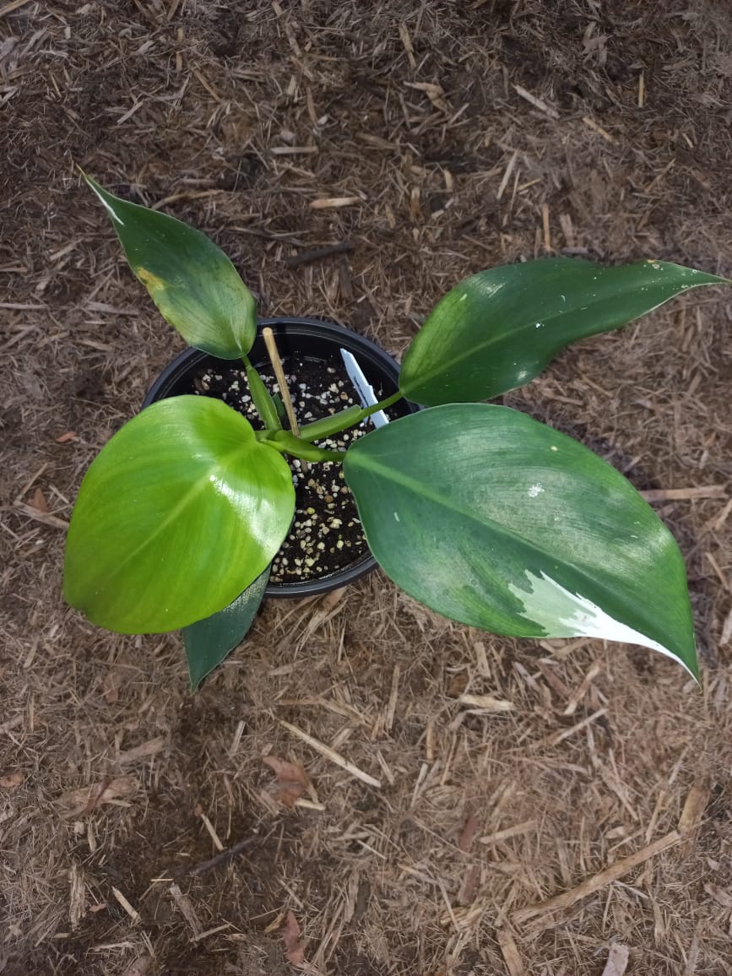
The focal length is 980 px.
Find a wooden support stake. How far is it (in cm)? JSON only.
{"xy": [280, 377], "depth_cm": 46.6}
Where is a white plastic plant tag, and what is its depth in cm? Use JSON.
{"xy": [362, 387], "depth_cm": 56.1}
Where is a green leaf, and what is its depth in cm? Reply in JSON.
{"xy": [519, 529], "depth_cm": 42.1}
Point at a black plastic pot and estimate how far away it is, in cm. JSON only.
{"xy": [308, 348], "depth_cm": 58.6}
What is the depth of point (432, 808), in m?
0.641
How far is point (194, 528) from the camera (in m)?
0.427
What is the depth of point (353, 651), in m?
0.649
